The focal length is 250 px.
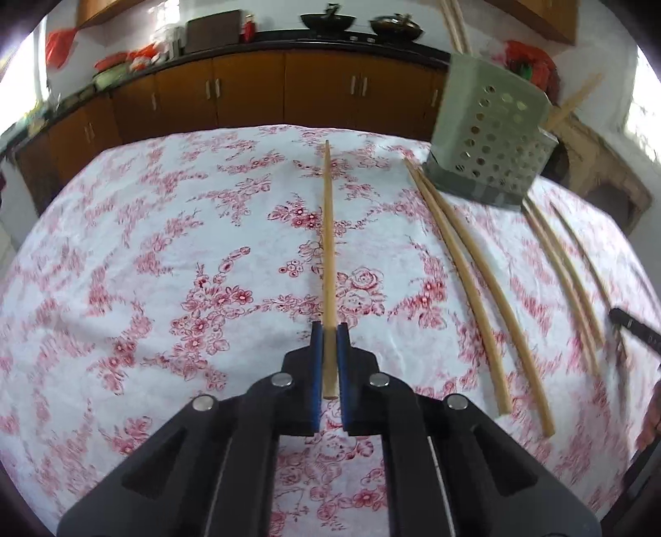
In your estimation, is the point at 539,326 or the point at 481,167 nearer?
the point at 539,326

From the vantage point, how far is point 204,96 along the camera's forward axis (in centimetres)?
99.2

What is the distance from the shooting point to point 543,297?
155 mm

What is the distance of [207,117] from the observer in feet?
3.585

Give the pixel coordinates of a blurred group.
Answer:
[569,272]

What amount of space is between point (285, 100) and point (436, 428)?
1.380 m

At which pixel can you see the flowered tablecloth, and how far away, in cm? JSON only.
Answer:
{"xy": [165, 269], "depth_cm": 14.4}

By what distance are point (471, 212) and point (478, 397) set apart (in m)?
0.171

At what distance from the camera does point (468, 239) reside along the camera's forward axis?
0.181m

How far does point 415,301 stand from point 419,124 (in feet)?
4.493

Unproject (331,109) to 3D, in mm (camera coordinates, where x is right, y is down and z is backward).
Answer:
(10, -822, -1116)

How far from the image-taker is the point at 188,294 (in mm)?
134

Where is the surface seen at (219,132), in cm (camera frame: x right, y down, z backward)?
(-15.2, -18.9, -28.8)

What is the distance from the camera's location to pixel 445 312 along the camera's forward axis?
142 millimetres

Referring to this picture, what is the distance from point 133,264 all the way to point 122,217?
0.073m

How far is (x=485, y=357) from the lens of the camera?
0.123 meters

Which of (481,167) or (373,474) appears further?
(481,167)

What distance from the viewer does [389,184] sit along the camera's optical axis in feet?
0.741

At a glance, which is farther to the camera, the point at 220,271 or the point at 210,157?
the point at 210,157
